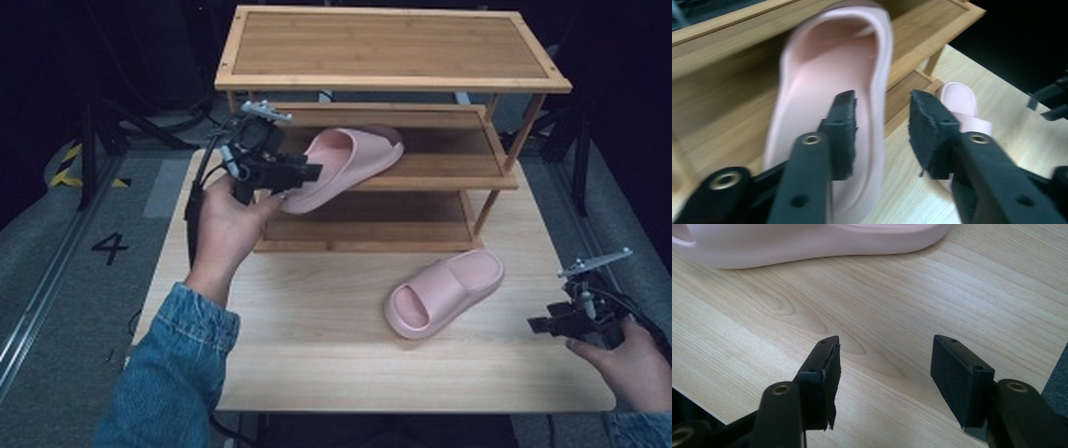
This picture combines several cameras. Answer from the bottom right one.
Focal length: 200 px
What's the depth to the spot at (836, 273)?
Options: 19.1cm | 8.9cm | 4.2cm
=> 19.1cm
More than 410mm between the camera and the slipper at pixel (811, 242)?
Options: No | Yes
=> No
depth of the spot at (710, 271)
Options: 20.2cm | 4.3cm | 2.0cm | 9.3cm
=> 20.2cm
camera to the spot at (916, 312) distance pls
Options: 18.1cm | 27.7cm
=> 18.1cm
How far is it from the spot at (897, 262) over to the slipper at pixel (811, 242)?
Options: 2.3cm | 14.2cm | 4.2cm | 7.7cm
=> 7.7cm
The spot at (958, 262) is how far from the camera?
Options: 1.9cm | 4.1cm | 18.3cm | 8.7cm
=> 18.3cm
